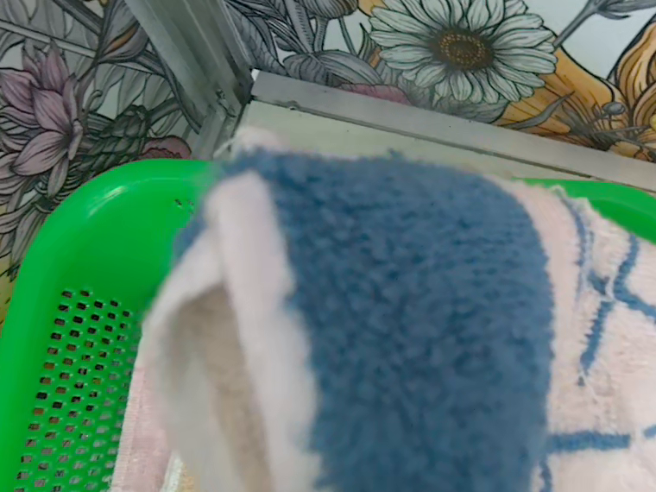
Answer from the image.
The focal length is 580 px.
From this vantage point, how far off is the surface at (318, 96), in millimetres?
about 475 mm

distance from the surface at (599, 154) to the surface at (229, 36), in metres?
about 0.296 m

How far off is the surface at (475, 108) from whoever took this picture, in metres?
about 0.442 m

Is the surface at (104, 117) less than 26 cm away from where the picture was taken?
no

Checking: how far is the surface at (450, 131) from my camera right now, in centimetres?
about 45.2 cm

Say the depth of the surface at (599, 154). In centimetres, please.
about 42.6 cm

